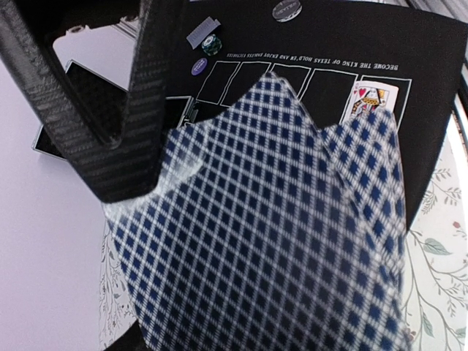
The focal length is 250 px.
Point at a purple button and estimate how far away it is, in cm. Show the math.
Position in the image: (200, 65)
Opposite edges: (191, 74), (206, 59)
Span in pixels = sqrt((206 - 191)^2 + (74 - 59)^2) = 21 px
True span ≈ 4.6 cm
Depth = focal length * true span / span in pixels = 250 * 4.6 / 21 = 54.8 cm
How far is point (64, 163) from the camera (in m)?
0.514
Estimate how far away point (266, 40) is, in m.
0.410
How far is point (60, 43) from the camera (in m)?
0.512
